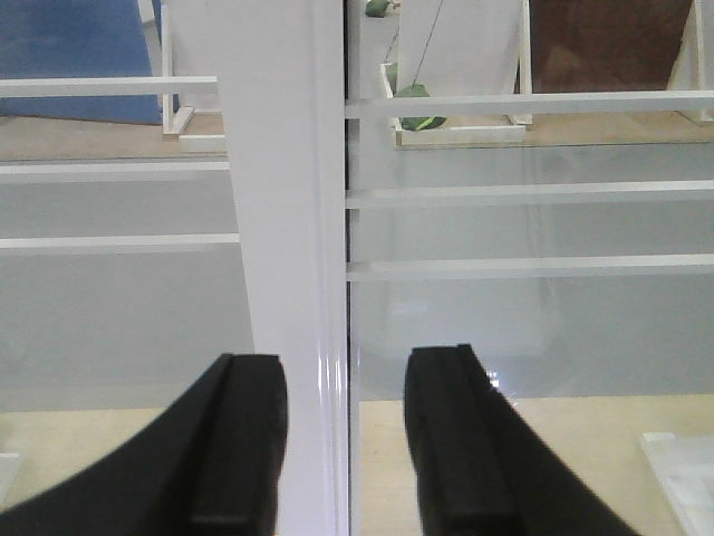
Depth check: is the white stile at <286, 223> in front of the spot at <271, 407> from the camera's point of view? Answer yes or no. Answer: no
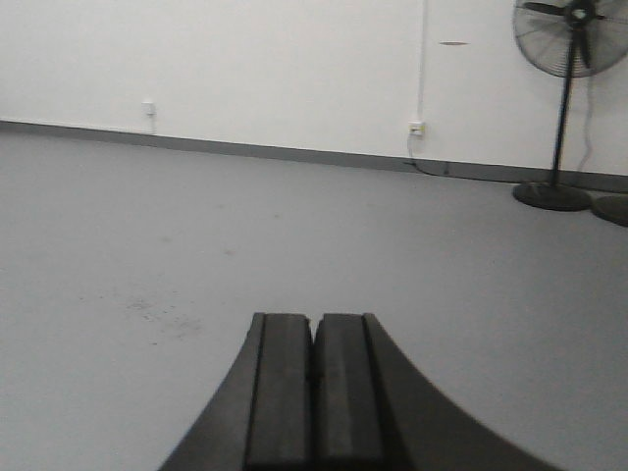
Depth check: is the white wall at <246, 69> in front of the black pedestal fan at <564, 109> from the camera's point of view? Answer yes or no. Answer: no
